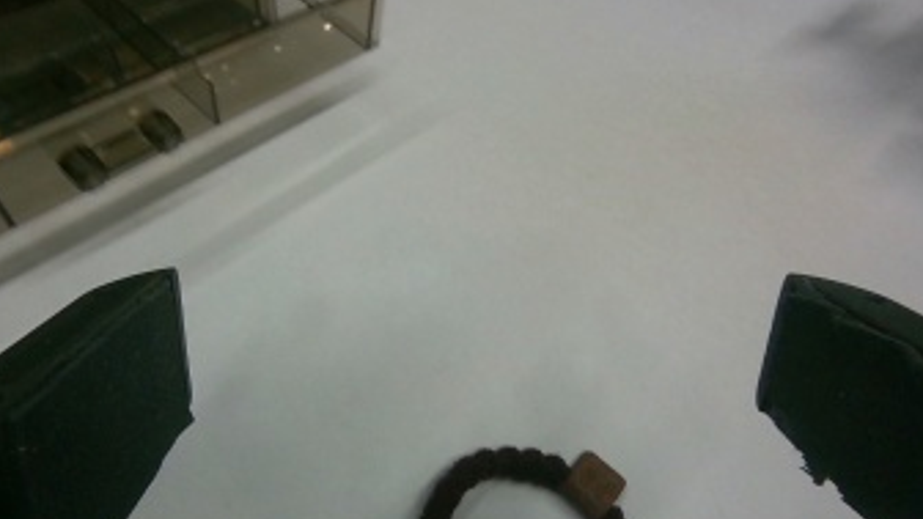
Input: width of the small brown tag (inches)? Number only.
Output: 0.6
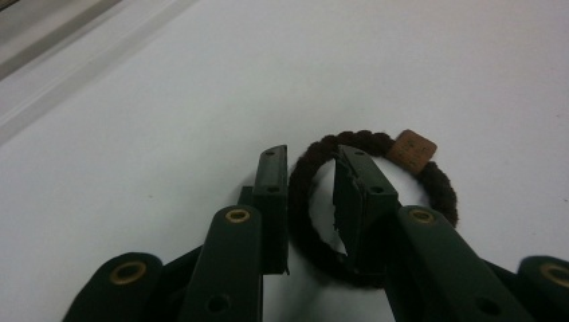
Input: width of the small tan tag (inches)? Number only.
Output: 0.6
